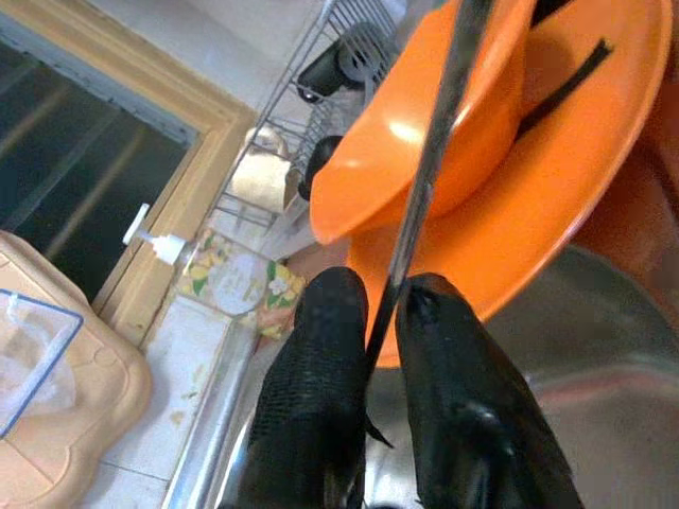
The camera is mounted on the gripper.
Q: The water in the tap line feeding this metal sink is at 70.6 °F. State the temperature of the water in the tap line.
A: 70.6 °F
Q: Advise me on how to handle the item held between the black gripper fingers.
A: Grip it firmly but gently so it doesn't slip or bend, and keep its long end from knocking the dishes.
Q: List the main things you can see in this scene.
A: Orange dishes, thin dark sticks, floral pump bottle, wire rack, mug, metal sink, window
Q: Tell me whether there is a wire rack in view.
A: Yes, there is a wire rack in the background.
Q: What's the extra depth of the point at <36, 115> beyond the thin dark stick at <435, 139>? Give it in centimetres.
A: ~54.7 cm
